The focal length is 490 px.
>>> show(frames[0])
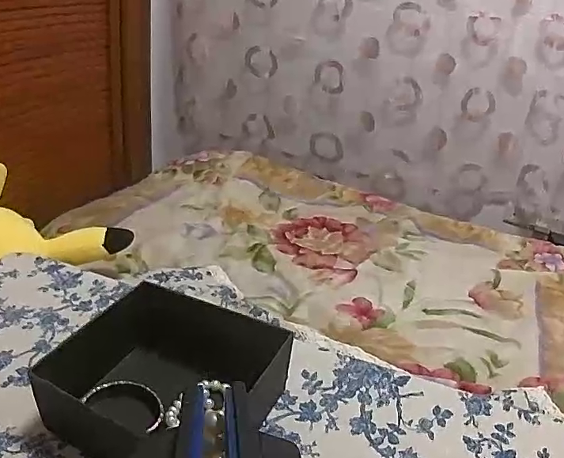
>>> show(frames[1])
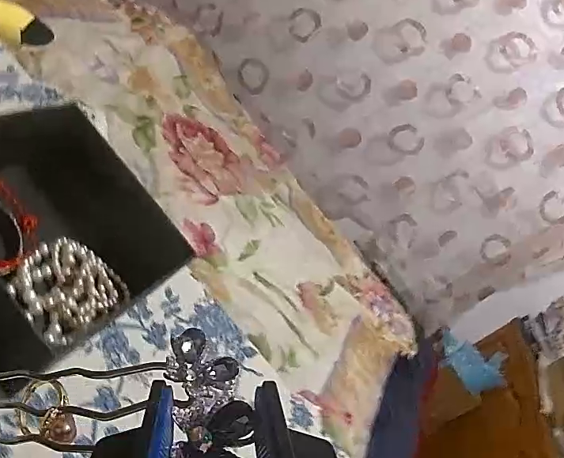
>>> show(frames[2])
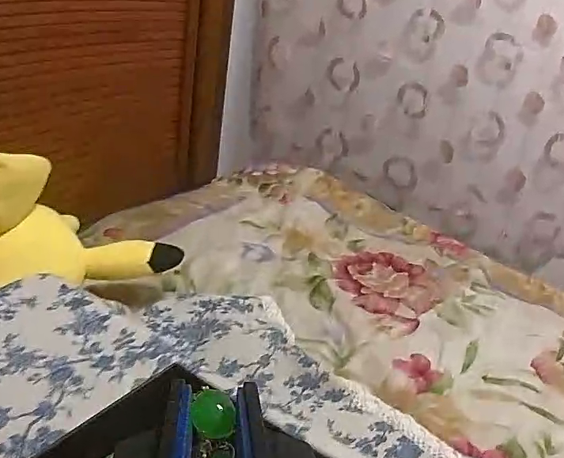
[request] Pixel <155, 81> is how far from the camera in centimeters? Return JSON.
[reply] {"estimate_cm": 118}
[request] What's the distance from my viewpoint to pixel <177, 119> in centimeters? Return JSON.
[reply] {"estimate_cm": 131}
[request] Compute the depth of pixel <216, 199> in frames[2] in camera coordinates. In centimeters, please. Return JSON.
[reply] {"estimate_cm": 127}
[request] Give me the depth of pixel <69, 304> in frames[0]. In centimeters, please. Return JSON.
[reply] {"estimate_cm": 42}
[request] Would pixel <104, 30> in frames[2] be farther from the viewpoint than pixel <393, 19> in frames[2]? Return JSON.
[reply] {"estimate": false}
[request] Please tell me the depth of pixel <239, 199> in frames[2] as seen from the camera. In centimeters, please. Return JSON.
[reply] {"estimate_cm": 128}
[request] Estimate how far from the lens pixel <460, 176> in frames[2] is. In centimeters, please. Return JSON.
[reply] {"estimate_cm": 194}
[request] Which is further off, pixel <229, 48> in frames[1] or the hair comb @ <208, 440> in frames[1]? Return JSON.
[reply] {"estimate": "pixel <229, 48> in frames[1]"}
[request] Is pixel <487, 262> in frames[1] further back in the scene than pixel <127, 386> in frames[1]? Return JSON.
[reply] {"estimate": true}
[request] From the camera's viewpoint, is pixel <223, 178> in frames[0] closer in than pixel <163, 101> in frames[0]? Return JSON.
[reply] {"estimate": true}
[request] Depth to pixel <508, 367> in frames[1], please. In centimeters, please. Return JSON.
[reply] {"estimate_cm": 184}
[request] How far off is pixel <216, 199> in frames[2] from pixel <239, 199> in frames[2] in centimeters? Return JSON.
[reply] {"estimate_cm": 6}
